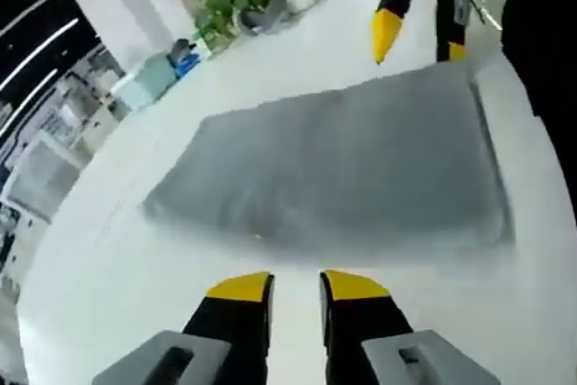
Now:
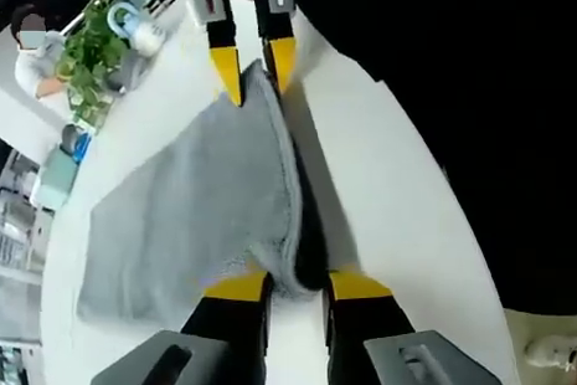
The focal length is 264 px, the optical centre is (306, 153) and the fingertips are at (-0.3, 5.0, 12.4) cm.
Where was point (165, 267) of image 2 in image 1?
[300, 195]
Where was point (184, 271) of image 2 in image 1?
[323, 206]
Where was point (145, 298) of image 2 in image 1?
[269, 215]
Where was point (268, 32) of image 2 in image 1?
[448, 35]
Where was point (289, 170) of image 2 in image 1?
[478, 161]
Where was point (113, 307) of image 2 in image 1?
[209, 214]
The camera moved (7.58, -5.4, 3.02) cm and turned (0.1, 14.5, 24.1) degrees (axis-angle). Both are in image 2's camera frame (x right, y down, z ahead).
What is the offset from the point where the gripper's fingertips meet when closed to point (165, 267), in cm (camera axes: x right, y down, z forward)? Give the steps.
In image 1: (300, 195)
Lens distortion: too large to triangulate
Estimated depth ≈ 17.4 cm
Right of the camera ≈ -11.2 cm
Down from the camera ≈ 9.1 cm
From the fingertips = (right, down, depth) - fingertips = (-11.2, 9.1, 17.4) - (-0.3, 5.0, 12.4) = (-10.9, 4.1, 5.0) cm
Between the fingers? no
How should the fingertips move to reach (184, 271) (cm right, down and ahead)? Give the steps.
In image 1: (323, 206)
Lens distortion: too large to triangulate
Estimated depth ≈ 16.3 cm
Right of the camera ≈ -8.9 cm
Down from the camera ≈ 8.6 cm
From the fingertips = (right, down, depth) - fingertips = (-8.9, 8.6, 16.3) - (-0.3, 5.0, 12.4) = (-8.6, 3.6, 3.9) cm
Between the fingers? no
